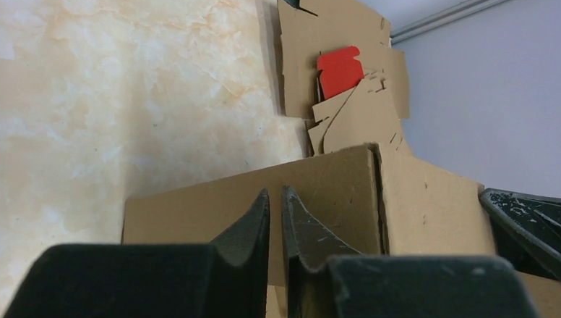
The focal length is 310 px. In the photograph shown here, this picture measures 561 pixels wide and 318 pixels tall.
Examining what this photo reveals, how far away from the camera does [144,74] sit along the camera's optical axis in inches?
12.86

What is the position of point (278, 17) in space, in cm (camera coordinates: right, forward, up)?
(-0.3, 49.8, 22.9)

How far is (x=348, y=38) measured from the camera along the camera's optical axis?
61.4 cm

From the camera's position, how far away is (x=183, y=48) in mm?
366

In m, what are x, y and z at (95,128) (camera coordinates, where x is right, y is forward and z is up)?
(-0.173, 0.287, 0.028)

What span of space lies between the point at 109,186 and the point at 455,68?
79.9cm

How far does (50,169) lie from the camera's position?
25.9 centimetres

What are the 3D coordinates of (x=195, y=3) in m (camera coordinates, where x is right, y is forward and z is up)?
(-0.107, 0.385, 0.195)

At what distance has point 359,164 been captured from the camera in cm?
13.1

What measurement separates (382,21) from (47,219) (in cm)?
73.8

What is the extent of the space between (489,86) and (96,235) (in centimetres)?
81.8

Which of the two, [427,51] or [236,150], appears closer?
[236,150]

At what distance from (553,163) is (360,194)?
0.734m

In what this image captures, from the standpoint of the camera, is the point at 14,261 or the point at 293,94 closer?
the point at 14,261

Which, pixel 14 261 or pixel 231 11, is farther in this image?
pixel 231 11

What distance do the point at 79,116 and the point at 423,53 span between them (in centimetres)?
81.4

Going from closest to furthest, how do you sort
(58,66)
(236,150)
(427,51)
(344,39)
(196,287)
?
(196,287) → (58,66) → (236,150) → (344,39) → (427,51)

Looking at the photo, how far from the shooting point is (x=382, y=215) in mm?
123

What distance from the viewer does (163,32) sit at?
1.143 ft

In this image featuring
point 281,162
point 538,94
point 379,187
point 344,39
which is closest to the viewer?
point 379,187

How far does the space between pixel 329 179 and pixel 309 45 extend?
43.0 centimetres

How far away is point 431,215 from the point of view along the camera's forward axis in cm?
16.0

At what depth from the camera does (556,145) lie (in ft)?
2.090
